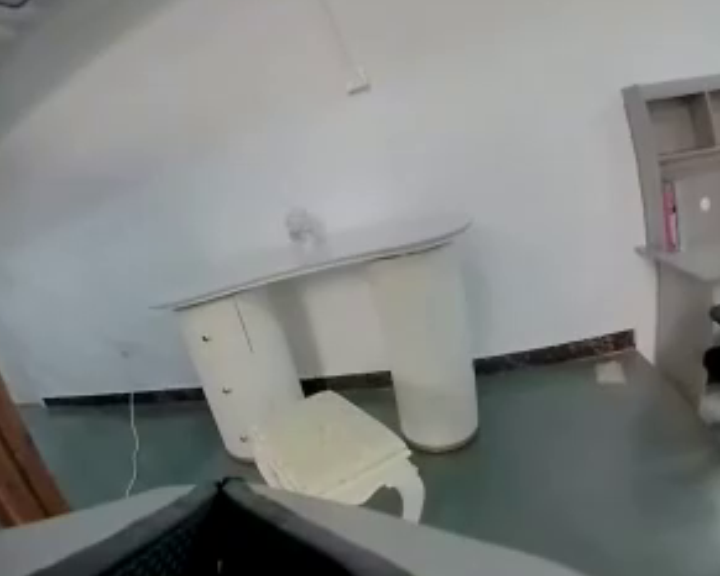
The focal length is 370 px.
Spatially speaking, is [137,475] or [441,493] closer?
[441,493]

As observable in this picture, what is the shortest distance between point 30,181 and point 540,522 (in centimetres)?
299.9

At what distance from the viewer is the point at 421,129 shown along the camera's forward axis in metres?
1.498

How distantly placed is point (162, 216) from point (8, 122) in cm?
146.4

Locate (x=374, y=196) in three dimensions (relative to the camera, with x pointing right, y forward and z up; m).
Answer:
(0.070, 1.588, 0.376)

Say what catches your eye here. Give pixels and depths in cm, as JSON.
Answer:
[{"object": "stool", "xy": [332, 443], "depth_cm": 83.7}]

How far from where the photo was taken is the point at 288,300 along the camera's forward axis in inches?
68.67

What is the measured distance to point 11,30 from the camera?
1373 mm

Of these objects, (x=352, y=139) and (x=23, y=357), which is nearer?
(x=352, y=139)

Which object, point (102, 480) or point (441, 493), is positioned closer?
point (441, 493)

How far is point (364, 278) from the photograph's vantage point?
5.481ft

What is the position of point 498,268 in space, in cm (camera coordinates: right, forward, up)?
(56.7, 160.6, 8.0)

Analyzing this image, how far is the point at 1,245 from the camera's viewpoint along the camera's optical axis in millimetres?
1904

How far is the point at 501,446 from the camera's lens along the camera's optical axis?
127.9cm

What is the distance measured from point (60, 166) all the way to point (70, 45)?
29.21 inches

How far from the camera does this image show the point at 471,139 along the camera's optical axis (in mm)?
1489

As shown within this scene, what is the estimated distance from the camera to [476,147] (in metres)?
1.495

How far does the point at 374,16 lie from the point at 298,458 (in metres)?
1.604
